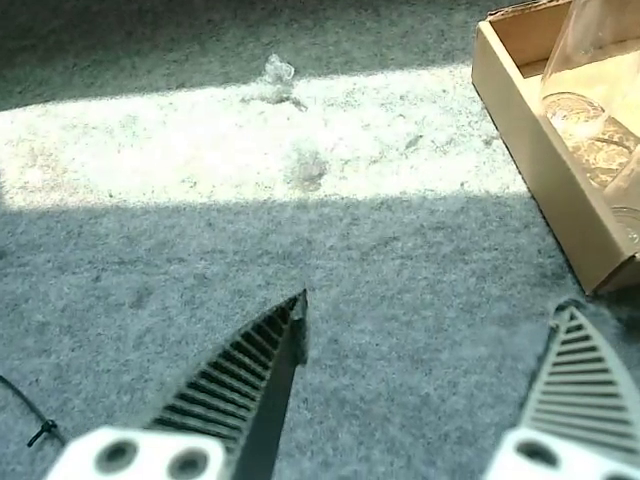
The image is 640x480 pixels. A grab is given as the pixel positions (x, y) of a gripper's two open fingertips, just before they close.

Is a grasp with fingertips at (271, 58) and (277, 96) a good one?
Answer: Yes

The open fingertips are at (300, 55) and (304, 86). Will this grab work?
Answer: No

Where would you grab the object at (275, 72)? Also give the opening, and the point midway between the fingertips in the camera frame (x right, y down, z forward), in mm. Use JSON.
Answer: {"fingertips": [[239, 83], [318, 70]], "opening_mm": 53, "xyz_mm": [-27, -108, 300]}

